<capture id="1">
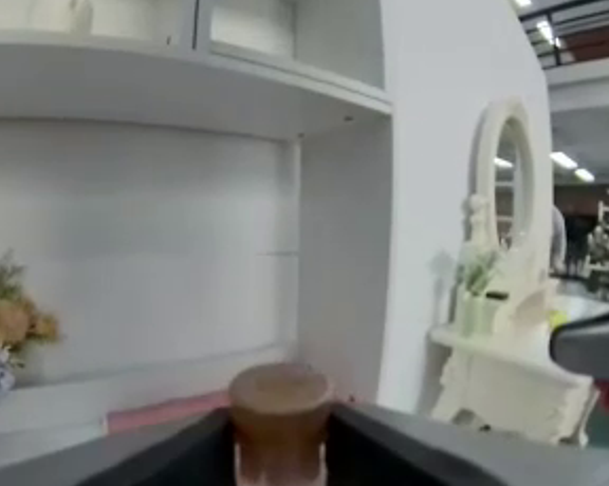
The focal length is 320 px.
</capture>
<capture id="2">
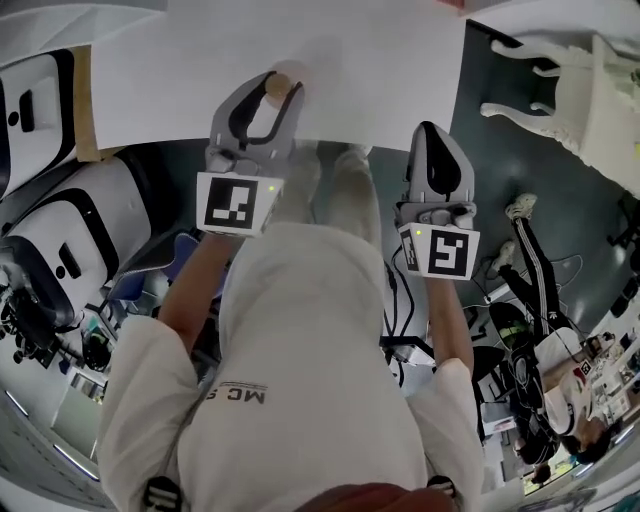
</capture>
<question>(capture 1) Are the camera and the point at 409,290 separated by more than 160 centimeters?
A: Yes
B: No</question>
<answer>B</answer>
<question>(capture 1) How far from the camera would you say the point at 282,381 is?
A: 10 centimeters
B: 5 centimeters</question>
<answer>A</answer>
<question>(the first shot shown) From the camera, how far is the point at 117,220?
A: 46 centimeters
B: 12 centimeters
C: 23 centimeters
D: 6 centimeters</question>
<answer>A</answer>
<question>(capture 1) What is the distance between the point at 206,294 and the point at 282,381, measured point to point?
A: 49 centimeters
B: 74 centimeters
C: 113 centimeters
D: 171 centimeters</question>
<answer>A</answer>
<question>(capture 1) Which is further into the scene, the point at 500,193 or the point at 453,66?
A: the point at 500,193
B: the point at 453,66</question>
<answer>A</answer>
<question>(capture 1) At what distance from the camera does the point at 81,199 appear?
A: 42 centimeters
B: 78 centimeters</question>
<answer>A</answer>
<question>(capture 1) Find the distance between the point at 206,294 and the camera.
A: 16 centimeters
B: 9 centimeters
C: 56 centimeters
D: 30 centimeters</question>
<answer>C</answer>
